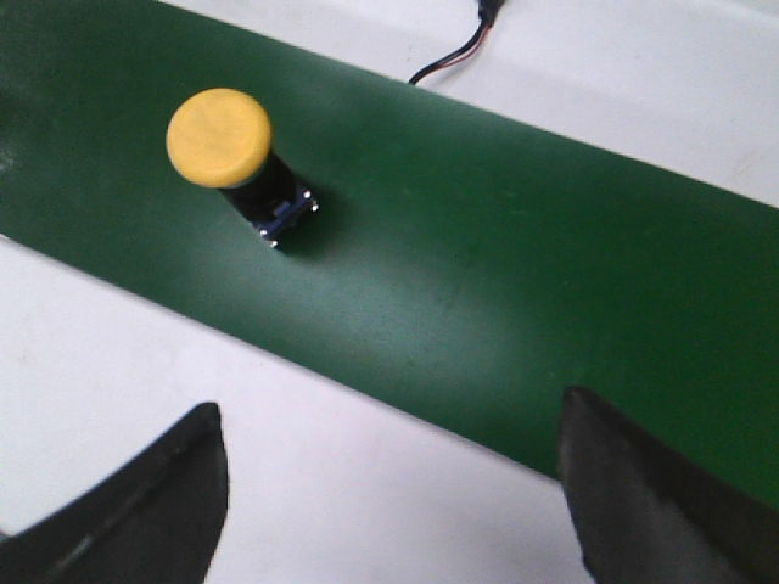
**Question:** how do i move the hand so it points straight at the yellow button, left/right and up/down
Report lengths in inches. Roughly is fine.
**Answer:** For the TCP to aim directly at the yellow button, the required in-plane correction is 2in left and 2in up.

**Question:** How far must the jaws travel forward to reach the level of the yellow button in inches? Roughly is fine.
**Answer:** Along the tool axis, the yellow button sits beyond the tool tip by 4in.

